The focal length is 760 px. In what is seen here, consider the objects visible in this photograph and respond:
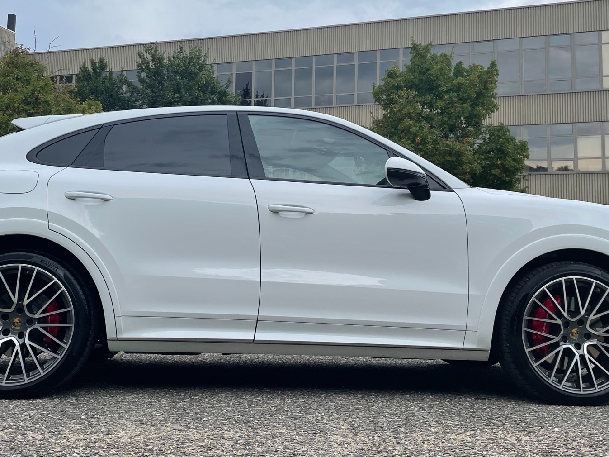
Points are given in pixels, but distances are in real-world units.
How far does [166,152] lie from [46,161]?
27.5 inches

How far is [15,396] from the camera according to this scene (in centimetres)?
407

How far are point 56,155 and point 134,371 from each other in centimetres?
164

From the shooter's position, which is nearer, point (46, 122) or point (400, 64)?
point (46, 122)

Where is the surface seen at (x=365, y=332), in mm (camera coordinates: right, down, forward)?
(327, 563, 4162)

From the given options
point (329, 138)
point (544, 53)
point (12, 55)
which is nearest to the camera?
point (329, 138)

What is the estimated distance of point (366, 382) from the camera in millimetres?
4917

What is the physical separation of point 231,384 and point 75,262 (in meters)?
1.22

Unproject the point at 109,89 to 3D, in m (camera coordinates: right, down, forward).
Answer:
(-9.65, -6.88, 36.81)

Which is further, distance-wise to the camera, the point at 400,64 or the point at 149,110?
the point at 400,64

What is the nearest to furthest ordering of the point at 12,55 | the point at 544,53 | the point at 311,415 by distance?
the point at 311,415, the point at 12,55, the point at 544,53

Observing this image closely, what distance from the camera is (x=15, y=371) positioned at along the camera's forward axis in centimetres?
414

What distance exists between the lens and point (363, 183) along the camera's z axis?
171 inches

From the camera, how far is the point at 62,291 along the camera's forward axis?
161 inches

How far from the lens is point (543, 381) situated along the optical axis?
422 centimetres

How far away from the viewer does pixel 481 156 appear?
2478cm

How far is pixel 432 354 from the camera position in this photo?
4.24 m

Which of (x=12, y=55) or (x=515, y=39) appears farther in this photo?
(x=515, y=39)

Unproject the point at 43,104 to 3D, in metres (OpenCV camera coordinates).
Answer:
(-8.46, -4.02, 24.03)

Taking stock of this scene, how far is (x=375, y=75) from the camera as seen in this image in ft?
122

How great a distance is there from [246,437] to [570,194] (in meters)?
34.1

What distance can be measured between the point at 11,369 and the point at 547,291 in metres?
2.96

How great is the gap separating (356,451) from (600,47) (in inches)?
1392
